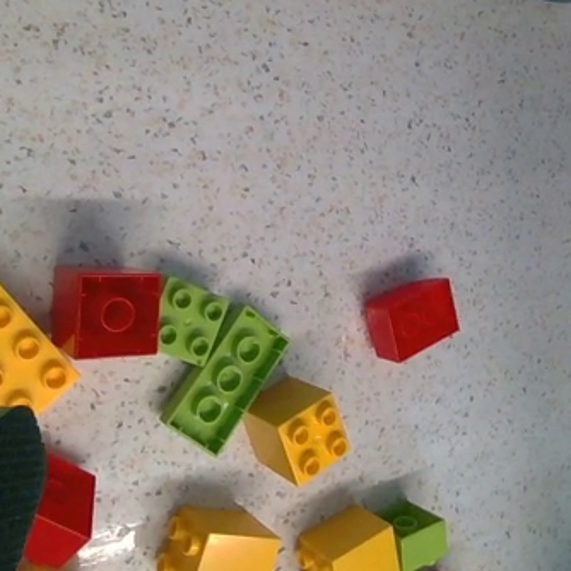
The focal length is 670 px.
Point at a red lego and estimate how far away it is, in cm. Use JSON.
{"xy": [411, 317], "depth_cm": 35.8}
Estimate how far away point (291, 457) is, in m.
0.296
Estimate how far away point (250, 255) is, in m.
0.328
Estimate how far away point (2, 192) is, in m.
0.264
